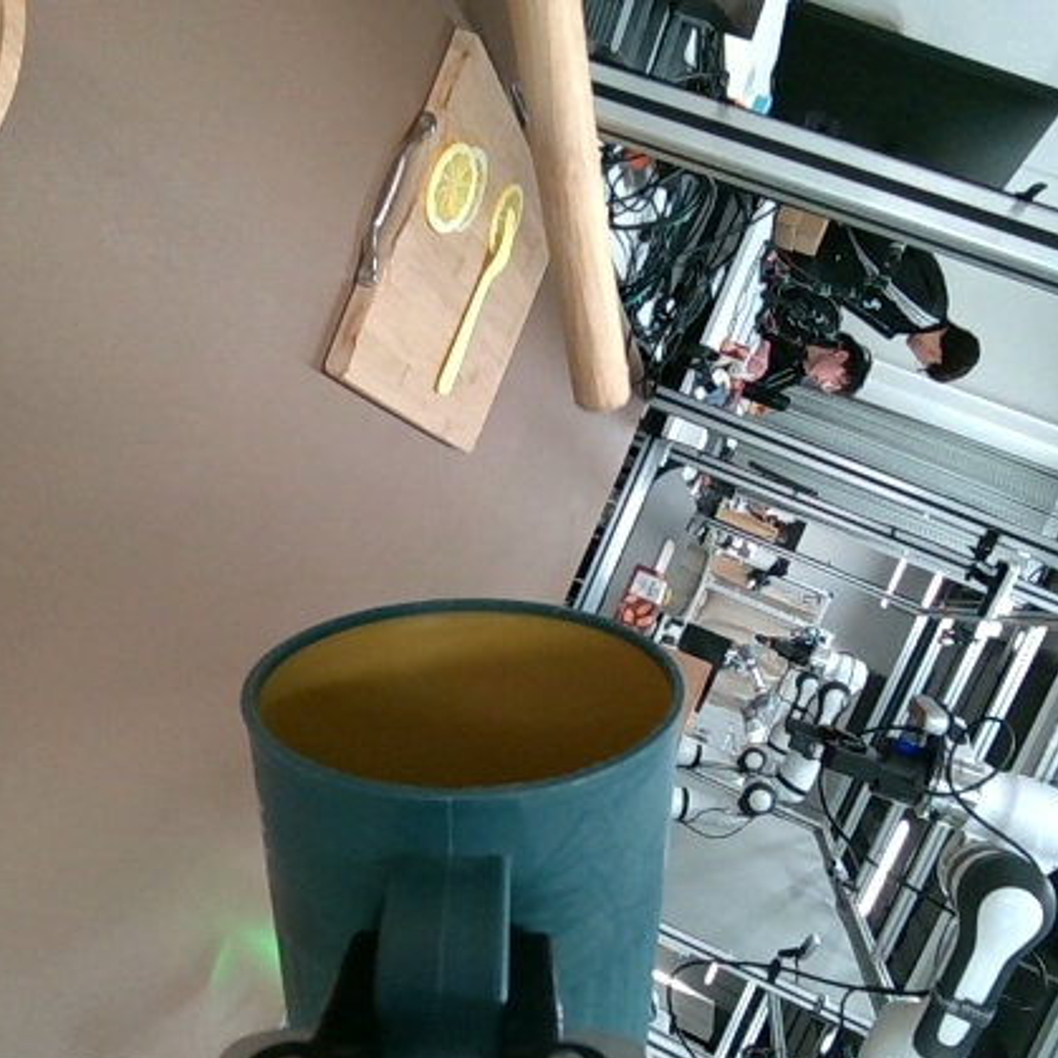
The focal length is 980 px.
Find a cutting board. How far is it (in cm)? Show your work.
Location: (397, 326)
Endpoints: (395, 412), (514, 114)
Apparent span = sqrt((514 - 395)^2 + (412 - 114)^2) = 321 px
Physical span ≈ 23.6 cm
Depth = focal length * physical span / apparent span = 980 * 23.6 / 321 = 72.0 cm
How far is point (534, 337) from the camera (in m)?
1.063
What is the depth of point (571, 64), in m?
0.136
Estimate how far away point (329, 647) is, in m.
0.189
